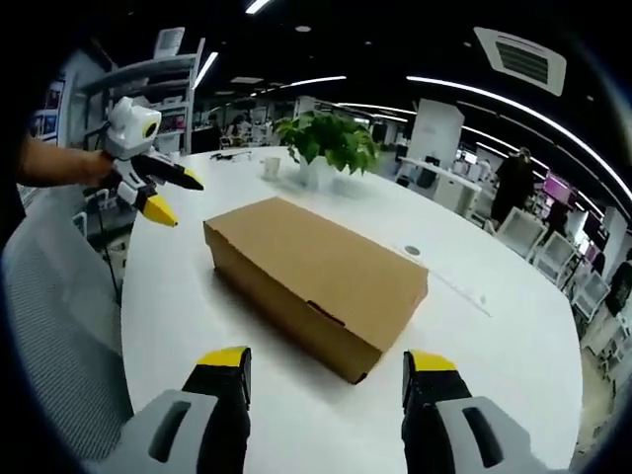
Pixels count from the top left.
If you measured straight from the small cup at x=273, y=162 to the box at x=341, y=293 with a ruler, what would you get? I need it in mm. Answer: 725
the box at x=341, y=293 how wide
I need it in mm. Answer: 165
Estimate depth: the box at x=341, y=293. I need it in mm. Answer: 199
